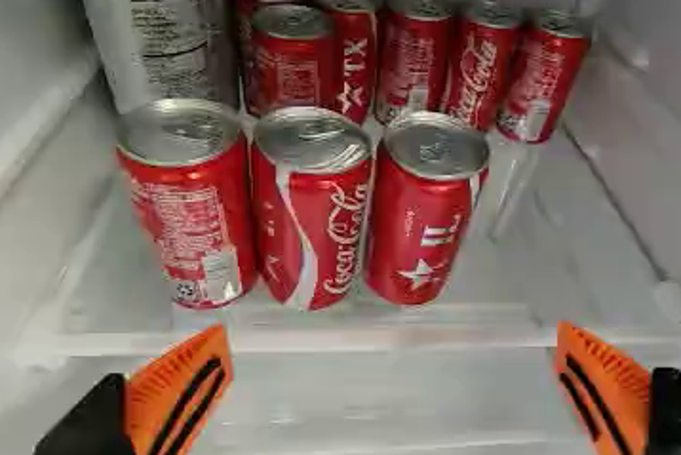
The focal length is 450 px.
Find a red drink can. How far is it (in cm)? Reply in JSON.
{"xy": [312, 162], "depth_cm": 20.4}
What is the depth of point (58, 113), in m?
0.248
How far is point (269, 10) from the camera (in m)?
0.312
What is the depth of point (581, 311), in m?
0.406
